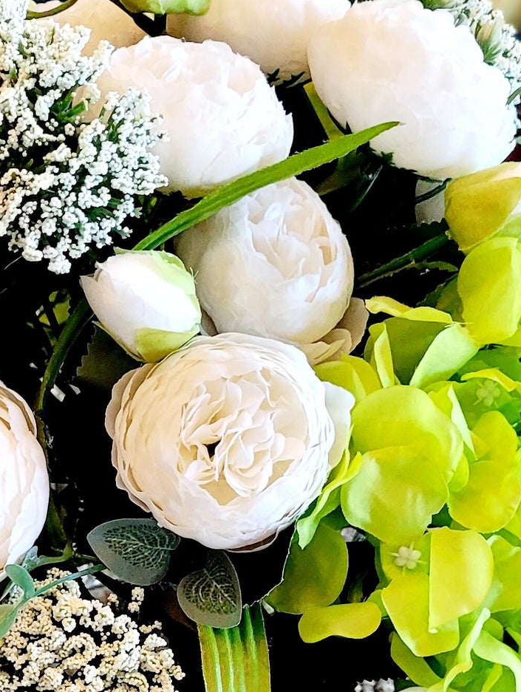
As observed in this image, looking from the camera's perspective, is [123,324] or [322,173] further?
[322,173]

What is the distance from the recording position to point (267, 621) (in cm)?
47

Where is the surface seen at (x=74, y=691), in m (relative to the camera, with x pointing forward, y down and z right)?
(0.41, 0.12, -0.06)

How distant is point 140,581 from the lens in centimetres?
41

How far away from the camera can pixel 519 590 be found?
0.43 m

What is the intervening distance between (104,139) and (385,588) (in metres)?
0.18

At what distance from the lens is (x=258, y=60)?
0.49m

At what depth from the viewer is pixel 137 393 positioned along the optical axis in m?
0.41

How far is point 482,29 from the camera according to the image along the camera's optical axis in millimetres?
497

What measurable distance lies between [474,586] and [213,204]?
151 millimetres

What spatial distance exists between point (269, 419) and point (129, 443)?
0.05 metres

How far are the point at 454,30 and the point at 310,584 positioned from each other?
0.65 feet

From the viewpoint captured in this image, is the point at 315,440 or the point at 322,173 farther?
the point at 322,173

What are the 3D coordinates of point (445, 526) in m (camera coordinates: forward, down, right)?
(0.43, 0.06, 0.06)

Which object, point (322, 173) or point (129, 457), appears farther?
point (322, 173)

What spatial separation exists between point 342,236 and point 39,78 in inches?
4.6

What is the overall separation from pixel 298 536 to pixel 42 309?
130 mm

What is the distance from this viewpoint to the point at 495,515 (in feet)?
1.36

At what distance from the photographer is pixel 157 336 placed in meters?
0.40

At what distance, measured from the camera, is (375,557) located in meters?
0.44

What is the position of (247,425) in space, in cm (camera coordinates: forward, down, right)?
(38, 2, 0)
